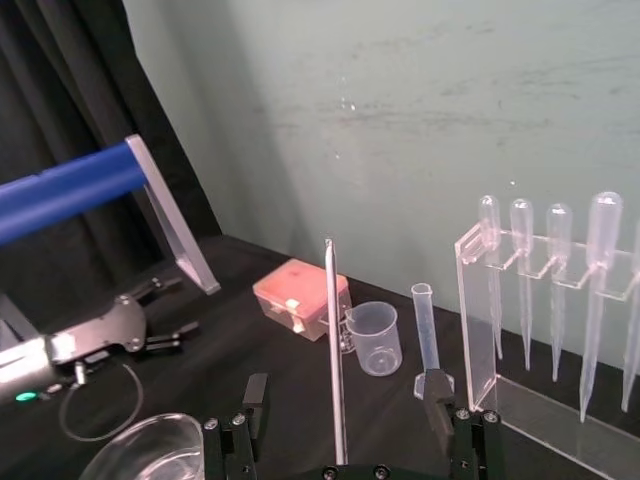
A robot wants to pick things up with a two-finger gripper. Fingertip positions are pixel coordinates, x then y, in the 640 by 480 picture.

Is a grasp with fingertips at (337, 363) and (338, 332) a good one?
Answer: No

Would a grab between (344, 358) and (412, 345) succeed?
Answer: Yes

